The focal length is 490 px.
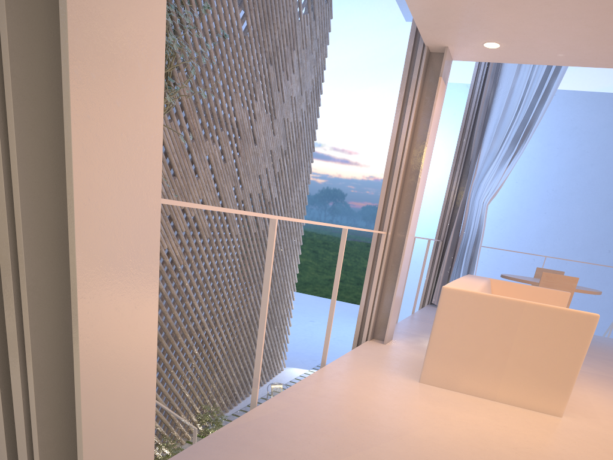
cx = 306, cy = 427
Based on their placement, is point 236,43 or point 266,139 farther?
point 266,139

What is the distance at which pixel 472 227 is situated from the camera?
3722 mm

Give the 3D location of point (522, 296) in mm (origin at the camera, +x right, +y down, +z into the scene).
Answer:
(1077, -656, 2451)

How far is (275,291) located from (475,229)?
7.86 ft

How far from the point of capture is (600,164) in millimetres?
8225

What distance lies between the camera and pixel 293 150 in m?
4.97

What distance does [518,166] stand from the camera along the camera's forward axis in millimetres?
8666

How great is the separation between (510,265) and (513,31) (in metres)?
8.32

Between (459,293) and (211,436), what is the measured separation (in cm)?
102

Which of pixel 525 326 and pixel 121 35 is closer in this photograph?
pixel 121 35

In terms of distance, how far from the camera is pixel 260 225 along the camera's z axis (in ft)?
15.2

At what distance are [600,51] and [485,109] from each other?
1.73 meters

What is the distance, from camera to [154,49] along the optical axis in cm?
58

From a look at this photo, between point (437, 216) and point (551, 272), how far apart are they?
6528 mm

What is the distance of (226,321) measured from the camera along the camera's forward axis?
14.9 feet

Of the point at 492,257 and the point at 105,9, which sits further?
the point at 492,257

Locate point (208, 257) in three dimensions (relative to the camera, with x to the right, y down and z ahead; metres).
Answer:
(-0.78, -1.36, 3.93)

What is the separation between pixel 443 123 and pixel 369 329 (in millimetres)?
8527

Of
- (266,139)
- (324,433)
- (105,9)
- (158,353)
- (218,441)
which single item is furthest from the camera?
(266,139)

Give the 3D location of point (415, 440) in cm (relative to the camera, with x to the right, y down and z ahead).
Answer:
(29, 3, 130)

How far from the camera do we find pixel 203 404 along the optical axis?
14.3 feet

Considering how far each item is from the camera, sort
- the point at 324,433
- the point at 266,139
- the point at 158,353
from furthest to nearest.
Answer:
the point at 266,139, the point at 158,353, the point at 324,433

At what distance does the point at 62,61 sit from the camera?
19.1 inches
